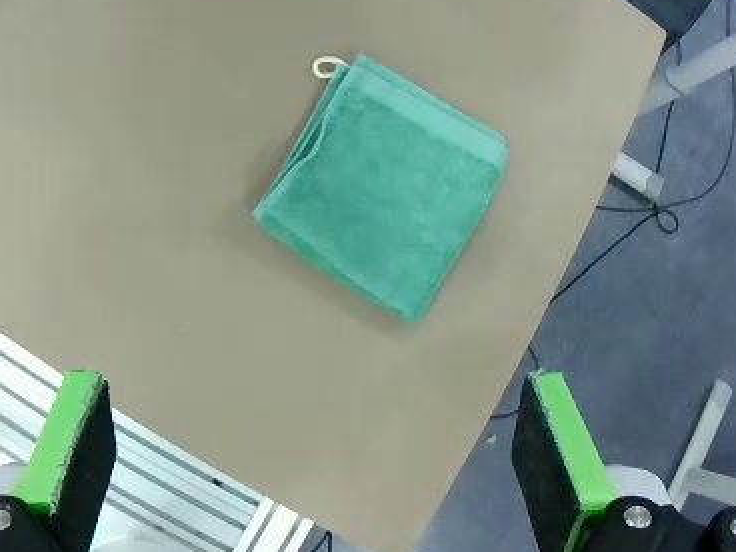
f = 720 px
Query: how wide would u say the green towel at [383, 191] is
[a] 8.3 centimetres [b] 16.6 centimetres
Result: [b] 16.6 centimetres
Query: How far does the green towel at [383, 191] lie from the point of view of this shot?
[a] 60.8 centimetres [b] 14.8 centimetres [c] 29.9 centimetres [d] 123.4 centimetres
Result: [a] 60.8 centimetres
